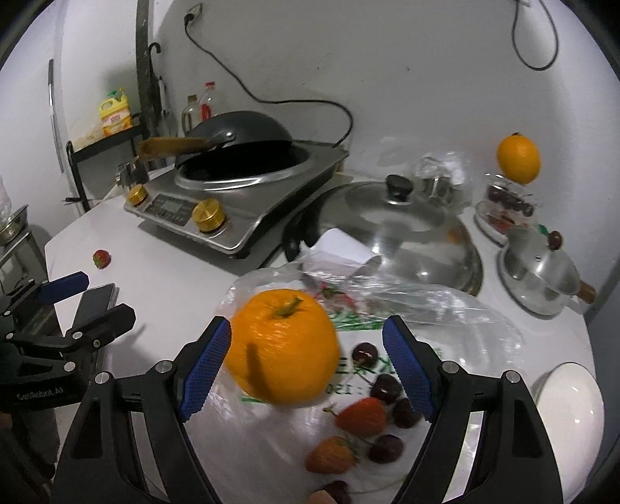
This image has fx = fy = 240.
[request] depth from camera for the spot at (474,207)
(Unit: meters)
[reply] Close to 0.475 meters.
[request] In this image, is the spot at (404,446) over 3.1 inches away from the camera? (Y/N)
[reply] Y
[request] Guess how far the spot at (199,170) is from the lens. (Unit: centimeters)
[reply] Roughly 38.0 centimeters from the viewpoint.
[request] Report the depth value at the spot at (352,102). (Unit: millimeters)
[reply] Roughly 496 millimeters.
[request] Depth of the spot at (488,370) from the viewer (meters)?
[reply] Roughly 0.149 meters from the viewpoint.
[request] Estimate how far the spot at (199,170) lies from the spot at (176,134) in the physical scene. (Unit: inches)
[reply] About 27.2 inches, straight-line.
